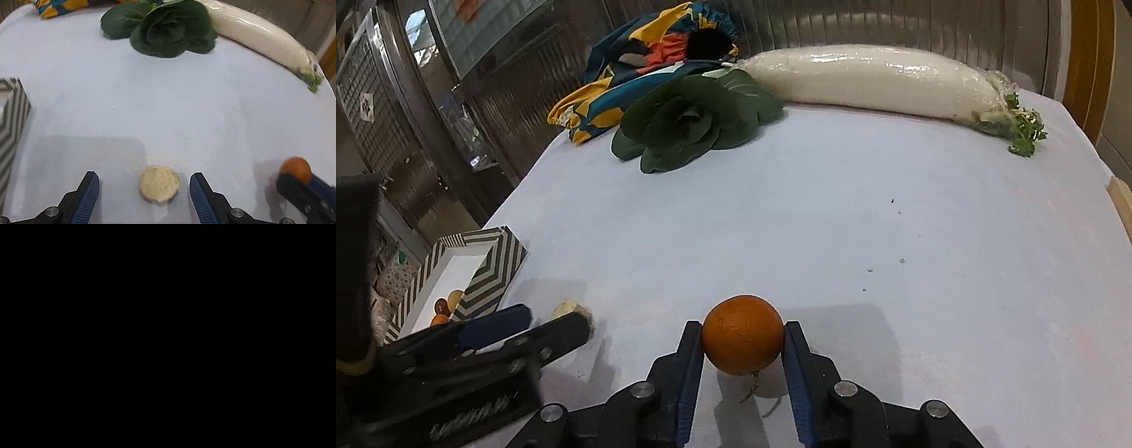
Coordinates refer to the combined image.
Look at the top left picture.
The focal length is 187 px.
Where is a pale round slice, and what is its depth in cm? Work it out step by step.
Pixel: (158, 184)
Edge pixels: (138, 181), (179, 187)
Apparent size = sqrt((179 - 138)**2 + (187 - 181)**2) = 41 px
Actual size ~ 2.7 cm
Distance = focal length * actual size / apparent size = 187 * 2.7 / 41 = 12.3 cm
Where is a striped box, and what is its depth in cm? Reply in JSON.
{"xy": [3, 134], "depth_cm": 10.8}
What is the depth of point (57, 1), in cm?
24.2
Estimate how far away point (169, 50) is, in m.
0.22
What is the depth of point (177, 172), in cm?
14.0
